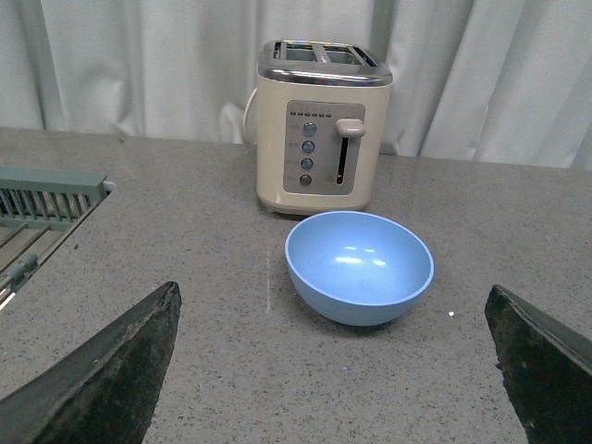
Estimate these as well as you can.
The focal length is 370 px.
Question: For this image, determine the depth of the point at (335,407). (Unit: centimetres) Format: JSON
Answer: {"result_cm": 27.3}

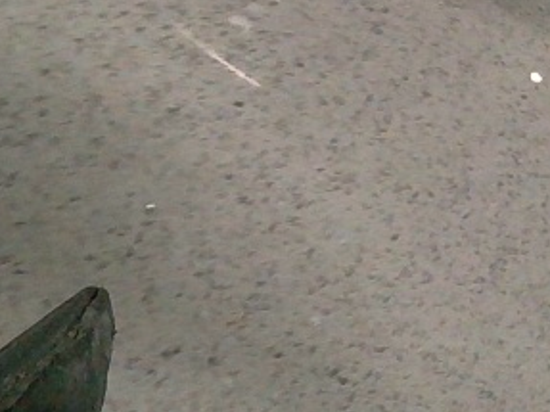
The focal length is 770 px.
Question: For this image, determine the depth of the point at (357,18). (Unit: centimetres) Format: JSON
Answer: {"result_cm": 28.6}

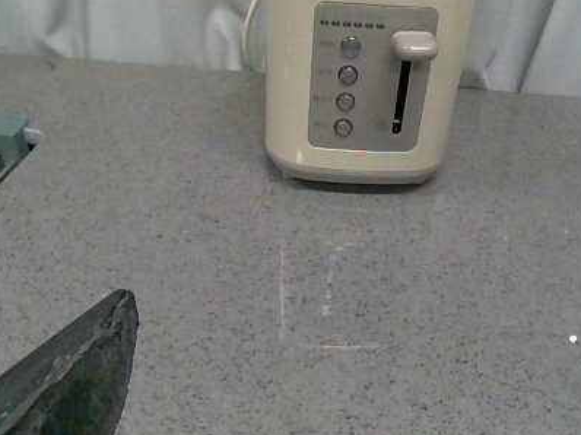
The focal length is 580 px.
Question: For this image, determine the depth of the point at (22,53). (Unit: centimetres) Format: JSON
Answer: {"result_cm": 72.3}

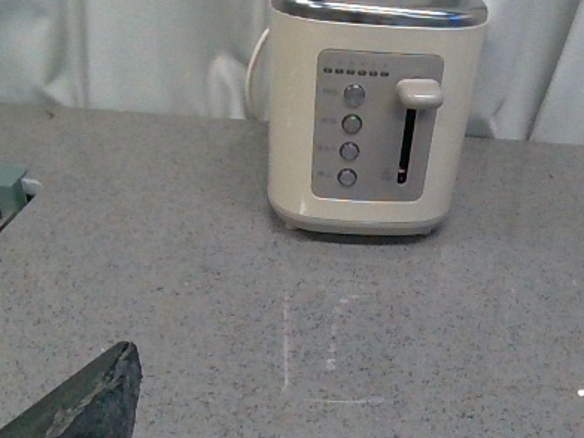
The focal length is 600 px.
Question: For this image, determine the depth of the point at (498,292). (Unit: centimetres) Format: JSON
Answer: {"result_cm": 43.6}

